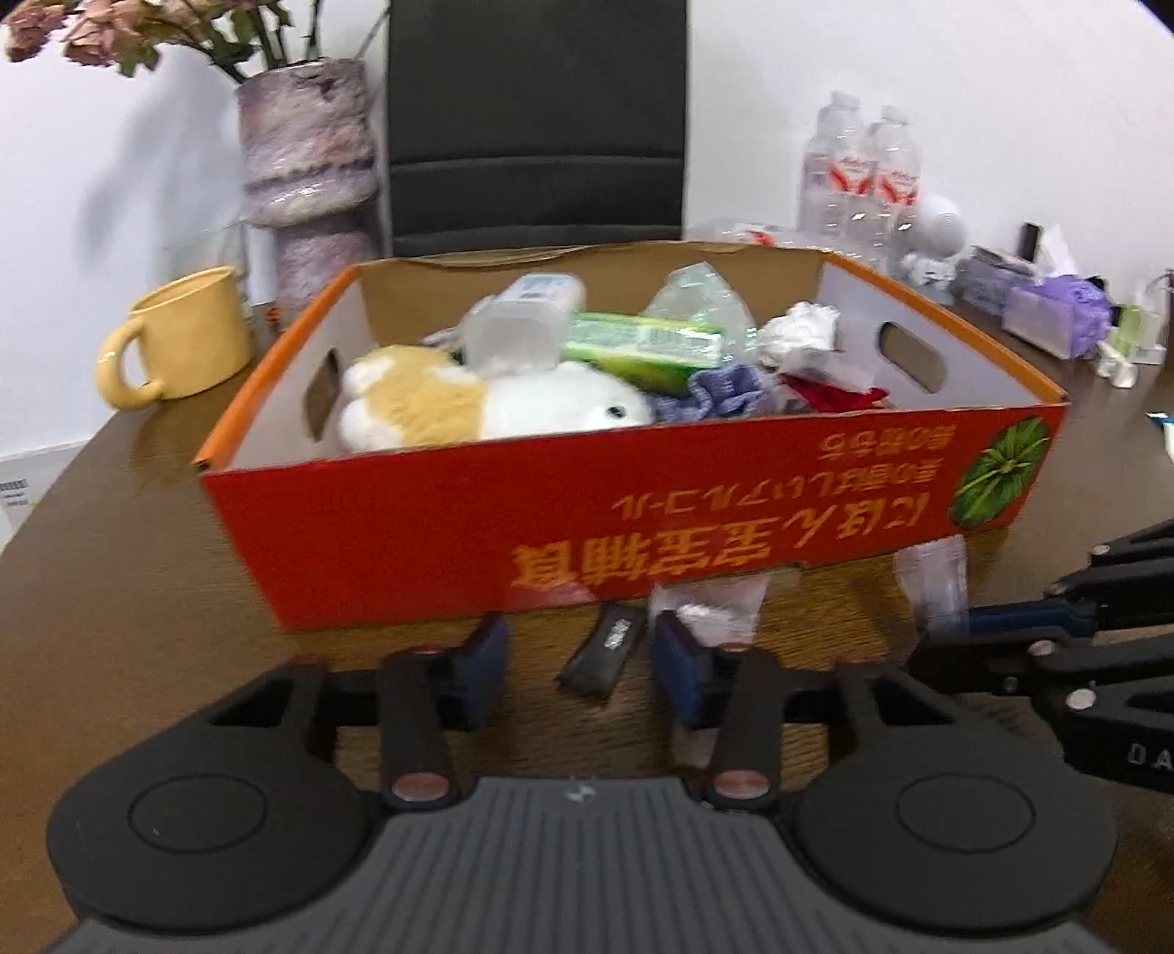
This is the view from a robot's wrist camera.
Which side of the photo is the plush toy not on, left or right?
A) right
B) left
A) right
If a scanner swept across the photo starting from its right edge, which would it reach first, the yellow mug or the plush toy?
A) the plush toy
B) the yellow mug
A) the plush toy
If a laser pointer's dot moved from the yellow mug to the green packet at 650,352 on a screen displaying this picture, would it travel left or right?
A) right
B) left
A) right
